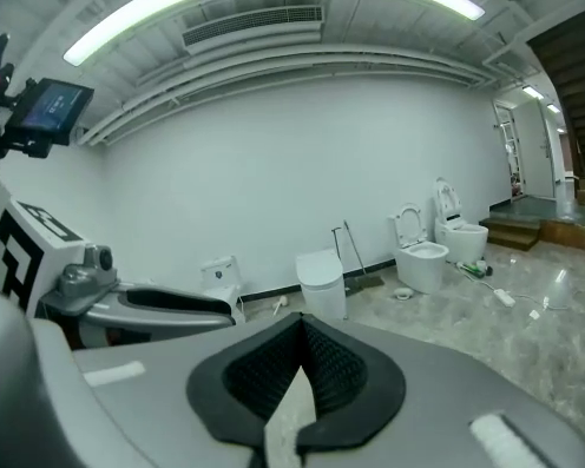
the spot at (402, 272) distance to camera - 1609 mm.
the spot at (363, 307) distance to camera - 1490 mm.
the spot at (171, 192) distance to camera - 1889 mm.
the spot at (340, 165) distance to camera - 1873 mm.
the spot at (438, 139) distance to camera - 1823 mm.
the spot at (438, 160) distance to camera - 1873 mm.
